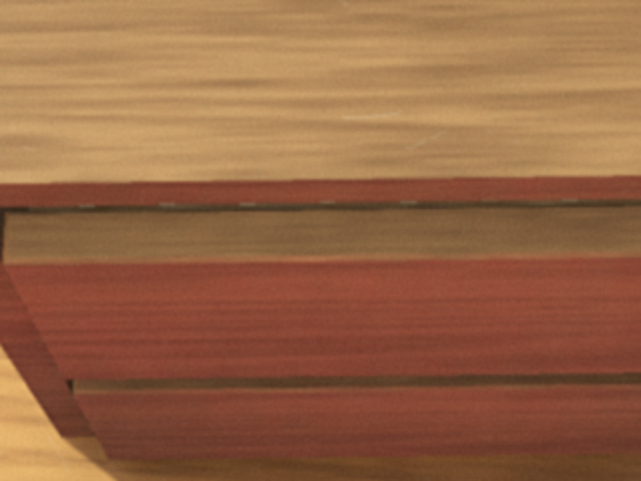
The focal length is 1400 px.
**Question:** How far away from the viewer does the spot at pixel <475, 234> sit in inches?
**Answer:** The camera is 11.7 inches from the spot at pixel <475, 234>.

**Question:** How far apart are the spot at pixel <422, 369> and the spot at pixel <214, 443> in real space, point to point in inches?
**Answer:** The distance is about 4.5 inches.

**Question:** Which is further into the scene, the spot at pixel <302, 455> or the spot at pixel <422, 369>?
**Answer:** The spot at pixel <302, 455> sits farther back.

